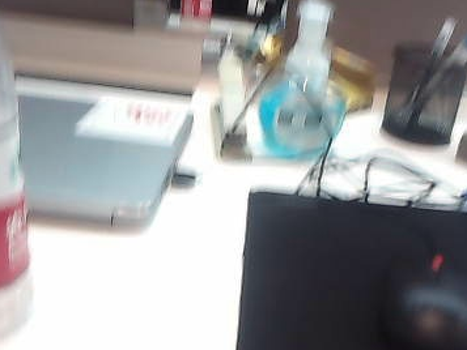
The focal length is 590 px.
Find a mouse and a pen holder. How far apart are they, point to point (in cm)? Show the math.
Mouse: at (432, 310), depth ≈ 34.8 cm
Pen holder: at (420, 107), depth ≈ 66.7 cm
Offset in the image plane ≈ 17.5 cm
Depth offset = 66.7 - 34.8 = 31.9 cm
Straight-line distance = √(offset in the image plane² + depth offset²) = √(17.5² + 31.9²) = 36.4 cm
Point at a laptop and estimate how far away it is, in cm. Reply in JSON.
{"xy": [101, 146], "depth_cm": 52.5}
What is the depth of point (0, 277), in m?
0.31
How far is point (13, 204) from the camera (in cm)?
30.4
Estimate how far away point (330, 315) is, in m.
0.38
